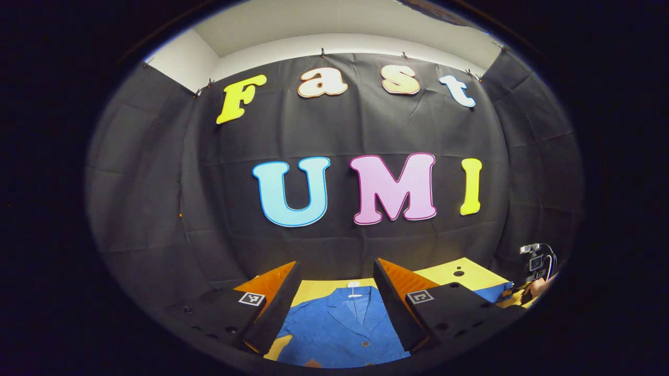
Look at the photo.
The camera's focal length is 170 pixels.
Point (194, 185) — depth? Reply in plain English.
Looking through the camera, point (194, 185) is about 67.0 centimetres away.
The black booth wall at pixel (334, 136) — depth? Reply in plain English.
Looking through the camera, the black booth wall at pixel (334, 136) is about 65.2 centimetres away.
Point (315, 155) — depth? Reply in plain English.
Looking through the camera, point (315, 155) is about 67.2 centimetres away.
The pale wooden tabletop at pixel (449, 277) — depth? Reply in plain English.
Looking through the camera, the pale wooden tabletop at pixel (449, 277) is about 53.6 centimetres away.
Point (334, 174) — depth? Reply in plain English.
Looking through the camera, point (334, 174) is about 66.7 centimetres away.
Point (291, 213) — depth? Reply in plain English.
Looking through the camera, point (291, 213) is about 68.0 centimetres away.
